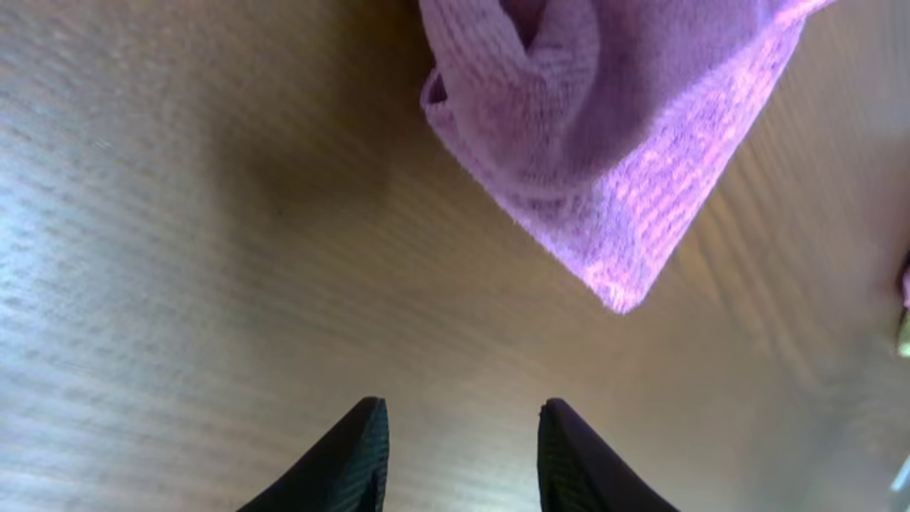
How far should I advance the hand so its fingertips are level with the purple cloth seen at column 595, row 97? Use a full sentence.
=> Only counting the approach direction, the purple cloth seen at column 595, row 97 is forward of the fingertip plane by 0.041 metres.
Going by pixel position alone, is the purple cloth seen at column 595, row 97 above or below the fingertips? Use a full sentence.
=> The purple cloth seen at column 595, row 97 appears above the fingertips in the camera image.
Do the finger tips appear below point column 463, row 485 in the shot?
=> No.
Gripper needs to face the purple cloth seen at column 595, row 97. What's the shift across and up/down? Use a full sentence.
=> For the TCP to aim directly at the purple cloth seen at column 595, row 97, the required in-plane correction is 0.032 metres to the right and 0.059 metres up.
